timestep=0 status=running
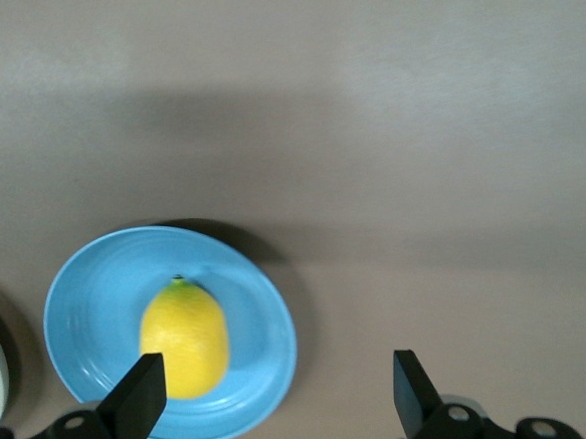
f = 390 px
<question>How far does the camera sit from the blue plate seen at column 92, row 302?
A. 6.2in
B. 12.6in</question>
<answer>B. 12.6in</answer>
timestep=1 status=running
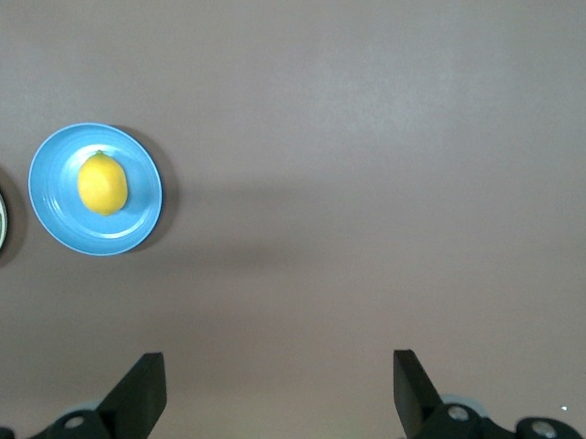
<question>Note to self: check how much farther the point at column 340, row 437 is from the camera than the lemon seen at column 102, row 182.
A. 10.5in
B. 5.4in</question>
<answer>B. 5.4in</answer>
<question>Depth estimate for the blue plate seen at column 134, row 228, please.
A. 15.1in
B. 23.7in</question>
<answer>B. 23.7in</answer>
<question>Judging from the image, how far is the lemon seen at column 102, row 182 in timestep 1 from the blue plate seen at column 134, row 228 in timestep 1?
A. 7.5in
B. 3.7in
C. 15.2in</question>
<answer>B. 3.7in</answer>
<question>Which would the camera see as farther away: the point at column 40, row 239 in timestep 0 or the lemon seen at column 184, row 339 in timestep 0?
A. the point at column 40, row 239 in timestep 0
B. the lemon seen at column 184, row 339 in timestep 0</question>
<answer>A. the point at column 40, row 239 in timestep 0</answer>
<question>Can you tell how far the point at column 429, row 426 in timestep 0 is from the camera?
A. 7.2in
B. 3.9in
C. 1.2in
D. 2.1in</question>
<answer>B. 3.9in</answer>
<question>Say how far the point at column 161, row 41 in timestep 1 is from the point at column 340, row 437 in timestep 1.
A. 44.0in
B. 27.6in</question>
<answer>B. 27.6in</answer>
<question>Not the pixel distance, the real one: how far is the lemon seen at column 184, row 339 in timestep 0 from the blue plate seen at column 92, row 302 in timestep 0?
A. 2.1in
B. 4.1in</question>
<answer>B. 4.1in</answer>
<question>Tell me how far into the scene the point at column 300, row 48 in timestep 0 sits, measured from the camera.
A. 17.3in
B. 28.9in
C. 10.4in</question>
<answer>C. 10.4in</answer>
